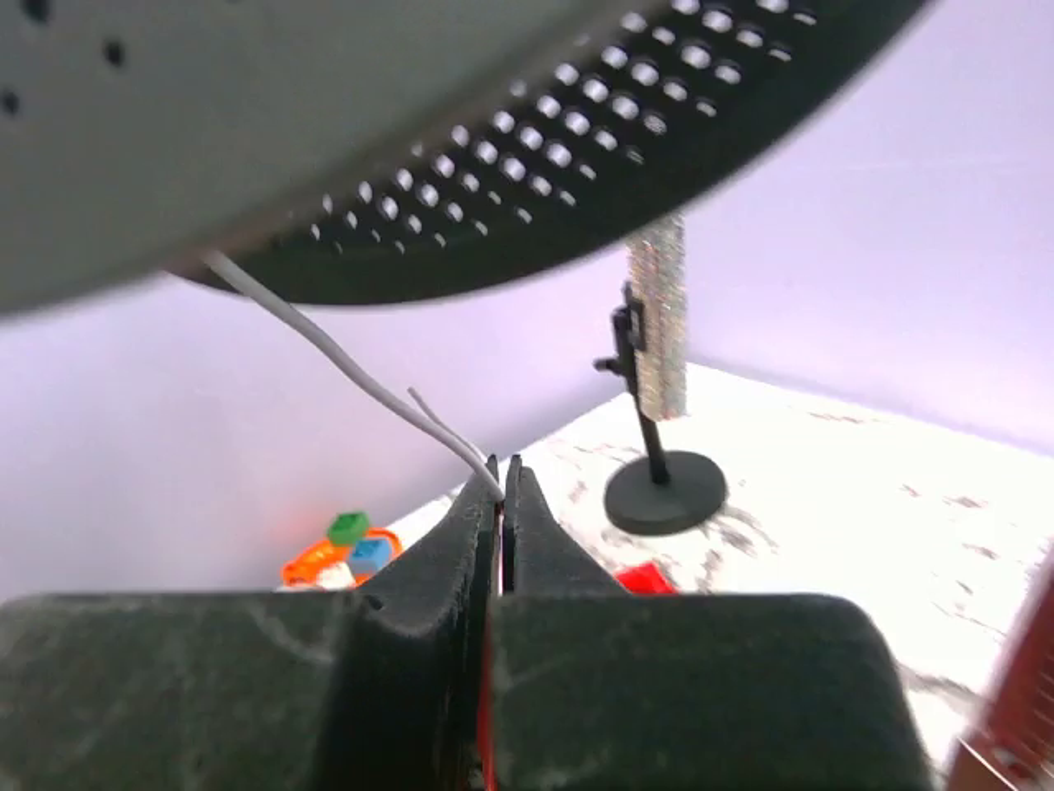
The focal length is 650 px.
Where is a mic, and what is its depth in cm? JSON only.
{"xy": [656, 246], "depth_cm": 43.6}
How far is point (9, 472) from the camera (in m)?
0.554
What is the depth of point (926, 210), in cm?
51.4
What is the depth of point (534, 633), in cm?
3.3
